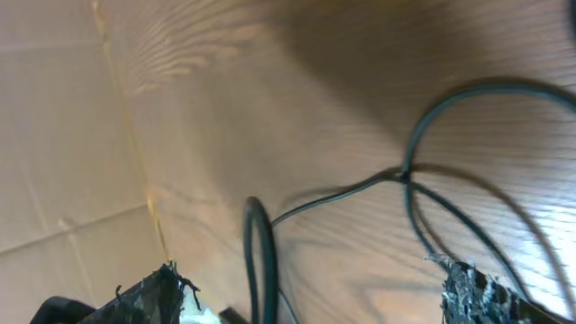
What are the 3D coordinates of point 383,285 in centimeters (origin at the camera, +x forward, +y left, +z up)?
(26.9, -7.3, -9.4)

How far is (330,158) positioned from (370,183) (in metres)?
0.042

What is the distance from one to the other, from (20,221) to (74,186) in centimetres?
11.5

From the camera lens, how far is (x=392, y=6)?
0.198m

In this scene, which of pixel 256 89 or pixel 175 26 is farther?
pixel 175 26

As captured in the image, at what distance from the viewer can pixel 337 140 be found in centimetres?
26.6

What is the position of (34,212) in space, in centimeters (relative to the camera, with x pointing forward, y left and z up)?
(75.8, 52.0, -10.4)

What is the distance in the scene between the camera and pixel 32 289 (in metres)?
0.768

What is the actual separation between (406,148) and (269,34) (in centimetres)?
15.7

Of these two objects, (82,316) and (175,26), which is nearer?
(82,316)

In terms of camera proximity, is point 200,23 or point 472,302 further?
point 200,23

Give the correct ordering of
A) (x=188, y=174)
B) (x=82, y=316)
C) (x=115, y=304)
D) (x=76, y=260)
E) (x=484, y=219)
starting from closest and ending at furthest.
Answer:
(x=115, y=304) → (x=82, y=316) → (x=484, y=219) → (x=188, y=174) → (x=76, y=260)

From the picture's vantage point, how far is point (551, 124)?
0.149m

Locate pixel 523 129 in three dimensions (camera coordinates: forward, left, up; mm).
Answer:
(158, -107, 15)

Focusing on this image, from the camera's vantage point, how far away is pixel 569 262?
157mm

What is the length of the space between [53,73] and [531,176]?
0.865m

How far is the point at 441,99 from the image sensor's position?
0.189 metres

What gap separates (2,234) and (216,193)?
1.733 ft

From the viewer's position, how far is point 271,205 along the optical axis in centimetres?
38.3

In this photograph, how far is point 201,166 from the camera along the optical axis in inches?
20.77

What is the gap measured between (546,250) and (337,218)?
15.2cm

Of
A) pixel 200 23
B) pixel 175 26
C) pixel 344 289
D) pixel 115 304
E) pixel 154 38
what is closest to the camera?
pixel 115 304

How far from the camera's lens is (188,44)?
446mm
